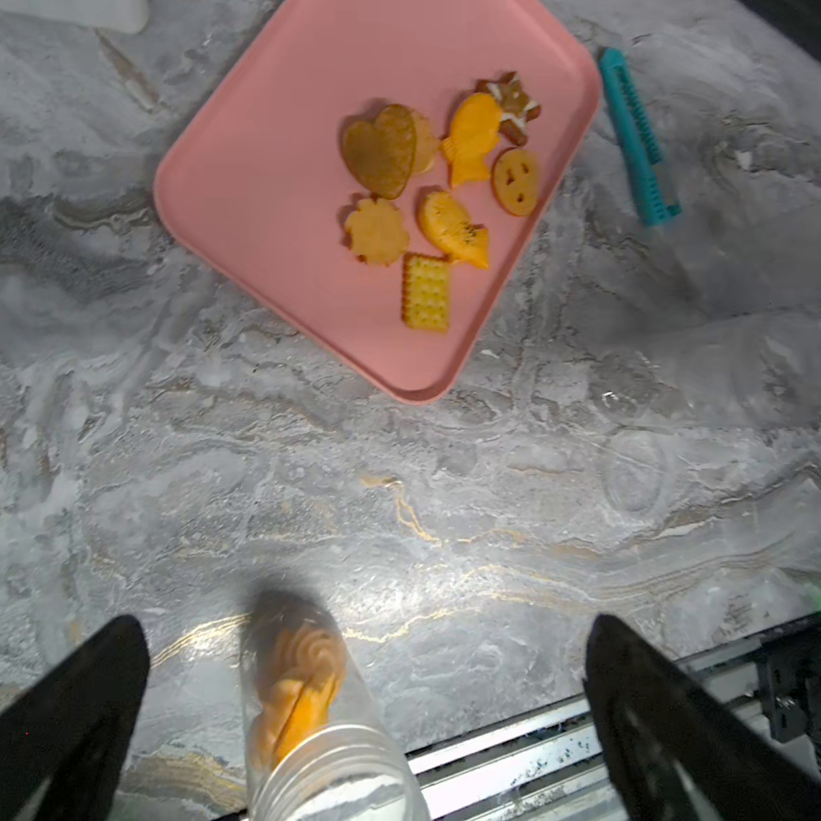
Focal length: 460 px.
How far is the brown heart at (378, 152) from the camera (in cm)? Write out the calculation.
Physical size ≈ 4.8 cm
Edge pixels: (342, 152), (414, 152)
Size in the image = 414 − 342 = 72 px
Depth = focal length × physical size / size in the image = 460 × 4.8 / 72 = 30.7 cm
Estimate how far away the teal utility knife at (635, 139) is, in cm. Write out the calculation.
Physical size ≈ 14.2 cm
Edge pixels: (605, 49), (663, 222)
Size in the image = √((663 − 605)² + (222 − 49)²) = 182 px
Depth = focal length × physical size / size in the image = 460 × 14.2 / 182 = 35.9 cm
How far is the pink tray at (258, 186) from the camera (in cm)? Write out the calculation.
Physical size ≈ 22.4 cm
Edge pixels: (251, 44), (527, 244)
Size in the image = √((527 − 251)² + (244 − 44)²) = 341 px
Depth = focal length × physical size / size in the image = 460 × 22.4 / 341 = 30.2 cm
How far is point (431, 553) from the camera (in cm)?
31.1
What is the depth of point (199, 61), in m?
0.288
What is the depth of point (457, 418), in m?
0.324
